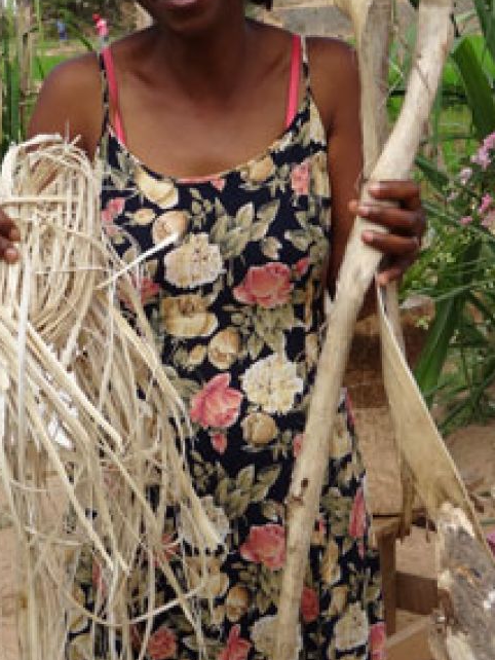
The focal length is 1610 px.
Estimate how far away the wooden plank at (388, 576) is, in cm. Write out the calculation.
Edge pixels: (388, 516), (388, 636)
True size ≈ 23.5 cm
Apparent size = 636 − 516 = 120 px
Depth = focal length × true size / apparent size = 1610 × 23.5 / 120 = 315.3 cm
